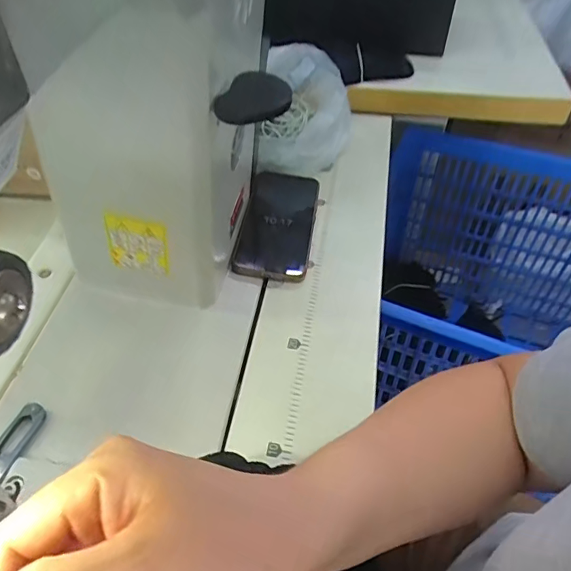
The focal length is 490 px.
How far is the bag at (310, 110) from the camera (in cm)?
59.2
